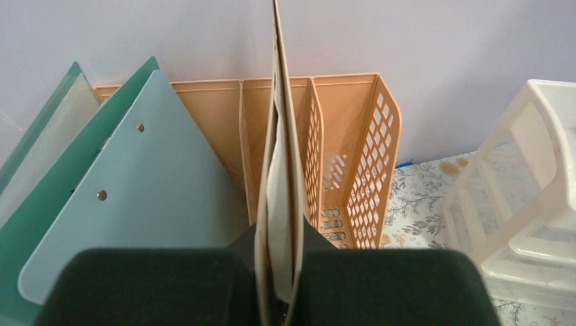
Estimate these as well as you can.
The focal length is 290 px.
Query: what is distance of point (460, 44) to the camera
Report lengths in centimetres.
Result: Close to 42.7 cm.
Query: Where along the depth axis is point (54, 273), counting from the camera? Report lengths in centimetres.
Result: Approximately 16.8 cm.
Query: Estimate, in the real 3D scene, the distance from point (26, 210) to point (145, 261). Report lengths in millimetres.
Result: Roughly 200 mm in a straight line.
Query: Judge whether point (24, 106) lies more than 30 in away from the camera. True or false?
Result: False
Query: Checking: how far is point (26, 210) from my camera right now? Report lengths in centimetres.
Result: Looks like 17.4 cm.
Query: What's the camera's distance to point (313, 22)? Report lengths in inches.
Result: That's 13.4 in.
